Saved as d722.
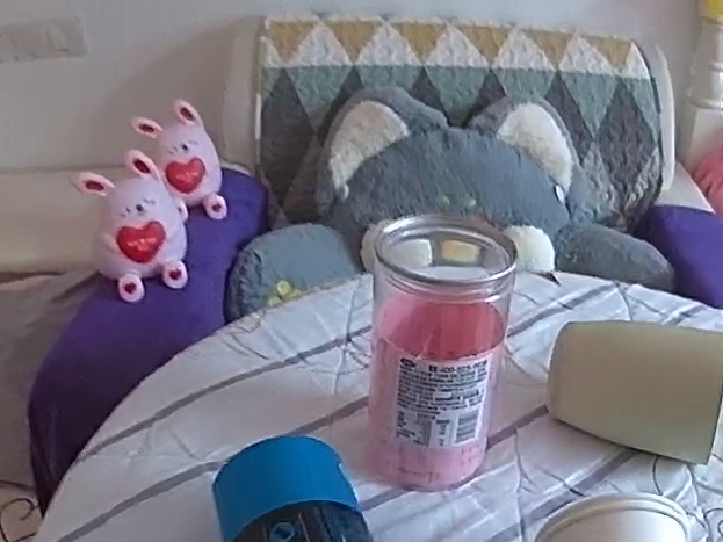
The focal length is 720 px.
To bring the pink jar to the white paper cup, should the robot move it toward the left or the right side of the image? Right
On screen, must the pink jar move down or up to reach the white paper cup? Down
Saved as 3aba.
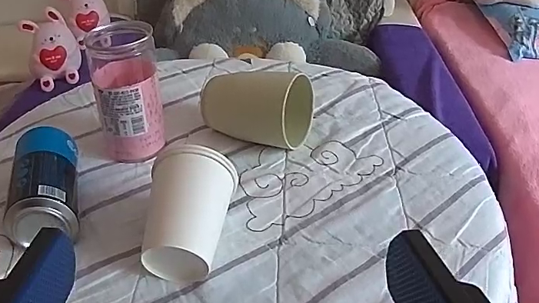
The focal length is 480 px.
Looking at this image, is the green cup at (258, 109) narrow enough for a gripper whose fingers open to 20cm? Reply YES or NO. YES
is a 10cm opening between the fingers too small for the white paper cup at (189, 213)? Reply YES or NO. NO
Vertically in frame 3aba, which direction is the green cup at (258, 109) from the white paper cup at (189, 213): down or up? Up
